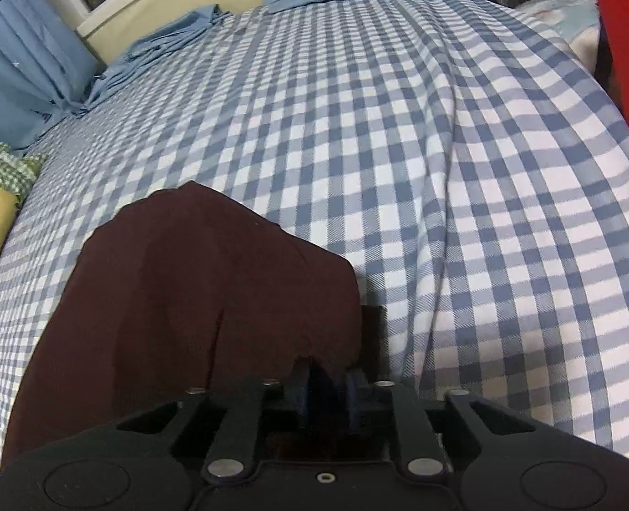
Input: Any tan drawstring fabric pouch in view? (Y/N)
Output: N.
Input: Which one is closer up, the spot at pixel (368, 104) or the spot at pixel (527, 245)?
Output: The spot at pixel (527, 245), it seems.
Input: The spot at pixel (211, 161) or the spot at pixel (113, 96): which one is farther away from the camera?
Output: The spot at pixel (113, 96) is the more distant one.
